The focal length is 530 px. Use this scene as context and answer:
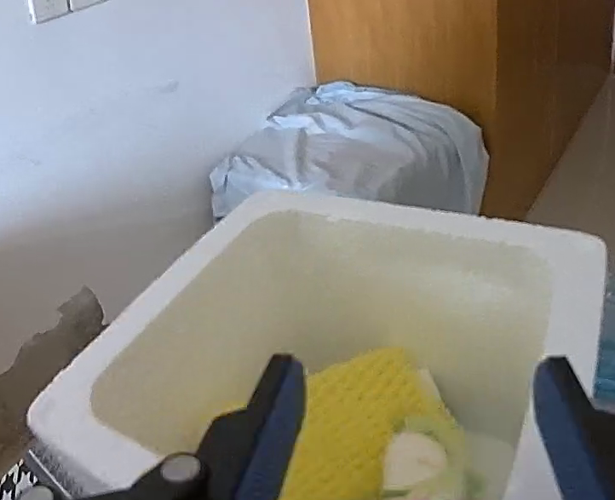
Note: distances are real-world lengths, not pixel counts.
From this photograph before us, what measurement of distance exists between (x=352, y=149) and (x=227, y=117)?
0.36 metres

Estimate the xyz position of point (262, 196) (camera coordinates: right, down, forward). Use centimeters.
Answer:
(-2.4, -2.8, 27.8)

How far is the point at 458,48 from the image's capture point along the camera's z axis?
4.105 ft

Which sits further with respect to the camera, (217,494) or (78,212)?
(78,212)

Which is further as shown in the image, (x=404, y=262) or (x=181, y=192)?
(x=181, y=192)

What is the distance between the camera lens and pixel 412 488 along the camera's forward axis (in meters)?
0.20

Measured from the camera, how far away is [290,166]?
4.070ft

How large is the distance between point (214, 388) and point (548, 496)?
0.532 feet

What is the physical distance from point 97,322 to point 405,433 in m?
1.11

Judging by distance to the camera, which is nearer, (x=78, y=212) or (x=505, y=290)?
(x=505, y=290)

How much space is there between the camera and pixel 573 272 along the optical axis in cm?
18.7

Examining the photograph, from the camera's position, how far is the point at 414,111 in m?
1.33

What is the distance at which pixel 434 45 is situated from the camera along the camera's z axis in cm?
129.0

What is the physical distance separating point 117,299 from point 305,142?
618 millimetres

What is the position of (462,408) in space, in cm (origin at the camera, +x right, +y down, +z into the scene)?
(8.3, 8.8, 27.0)

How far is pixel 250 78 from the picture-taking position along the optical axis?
1.38m

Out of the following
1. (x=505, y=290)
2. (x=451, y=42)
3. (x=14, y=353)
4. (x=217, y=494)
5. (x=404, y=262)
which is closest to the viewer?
(x=217, y=494)

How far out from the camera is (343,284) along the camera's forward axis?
0.27 metres

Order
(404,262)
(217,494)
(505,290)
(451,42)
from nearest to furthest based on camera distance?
(217,494) → (505,290) → (404,262) → (451,42)

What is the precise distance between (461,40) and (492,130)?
0.865 feet

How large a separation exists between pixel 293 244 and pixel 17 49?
906 millimetres

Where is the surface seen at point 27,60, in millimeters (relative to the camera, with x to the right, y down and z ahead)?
(-574, -357, 881)

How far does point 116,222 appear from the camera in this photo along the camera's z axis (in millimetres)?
1168
